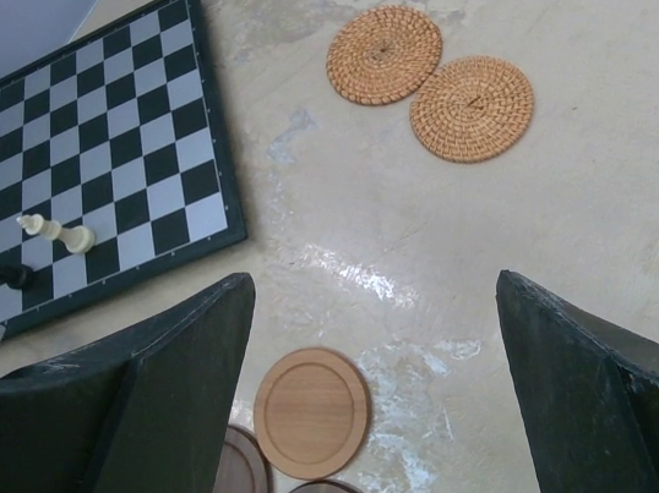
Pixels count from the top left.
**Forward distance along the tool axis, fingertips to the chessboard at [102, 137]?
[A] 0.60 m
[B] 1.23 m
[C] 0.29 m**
C

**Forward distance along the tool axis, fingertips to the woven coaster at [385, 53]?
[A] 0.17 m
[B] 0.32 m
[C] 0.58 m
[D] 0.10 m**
B

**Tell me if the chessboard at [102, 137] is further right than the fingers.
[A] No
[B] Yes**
A

